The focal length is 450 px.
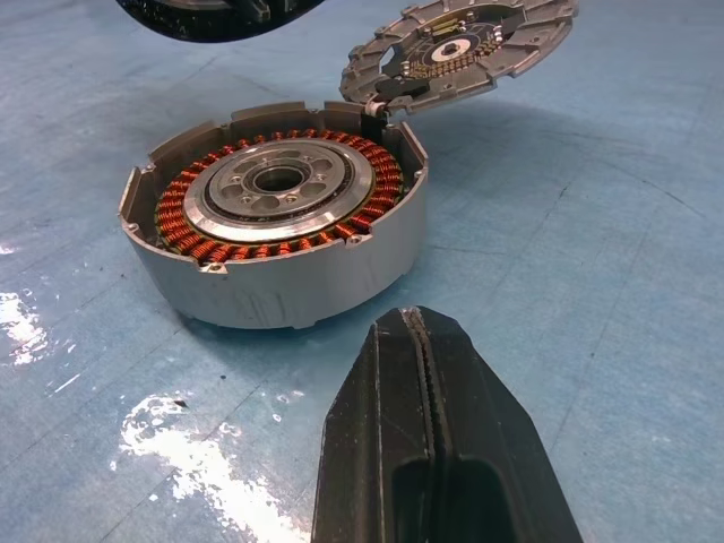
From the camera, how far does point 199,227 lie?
134 mm

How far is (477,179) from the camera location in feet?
0.611

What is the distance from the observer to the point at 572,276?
0.468 ft

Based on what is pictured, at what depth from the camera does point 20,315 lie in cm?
15.1

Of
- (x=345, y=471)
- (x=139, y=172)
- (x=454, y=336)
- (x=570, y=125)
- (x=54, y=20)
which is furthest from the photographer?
(x=54, y=20)

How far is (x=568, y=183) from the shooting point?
0.585 feet

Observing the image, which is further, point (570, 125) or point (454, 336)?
point (570, 125)

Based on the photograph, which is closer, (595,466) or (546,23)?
(595,466)

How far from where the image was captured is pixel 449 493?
6.2 cm

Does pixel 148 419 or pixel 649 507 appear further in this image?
pixel 148 419

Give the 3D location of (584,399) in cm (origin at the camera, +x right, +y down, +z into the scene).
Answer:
(5.8, 3.2, 11.3)

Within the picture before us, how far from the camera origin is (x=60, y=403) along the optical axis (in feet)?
0.410

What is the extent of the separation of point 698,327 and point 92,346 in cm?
17.9

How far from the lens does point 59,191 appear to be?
20.8 centimetres

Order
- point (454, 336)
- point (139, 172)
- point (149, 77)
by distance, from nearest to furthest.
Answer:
point (454, 336), point (139, 172), point (149, 77)

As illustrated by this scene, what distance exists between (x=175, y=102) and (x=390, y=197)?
7.82 inches

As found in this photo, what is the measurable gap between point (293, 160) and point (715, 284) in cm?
14.0

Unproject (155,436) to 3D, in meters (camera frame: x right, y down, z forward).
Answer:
(-0.052, 0.043, 0.116)

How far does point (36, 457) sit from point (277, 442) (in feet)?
0.204

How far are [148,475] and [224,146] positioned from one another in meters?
0.118

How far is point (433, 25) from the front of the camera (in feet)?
0.666

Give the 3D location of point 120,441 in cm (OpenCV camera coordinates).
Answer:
(-6.0, 4.4, 11.5)

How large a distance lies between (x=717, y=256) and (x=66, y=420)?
0.665 feet
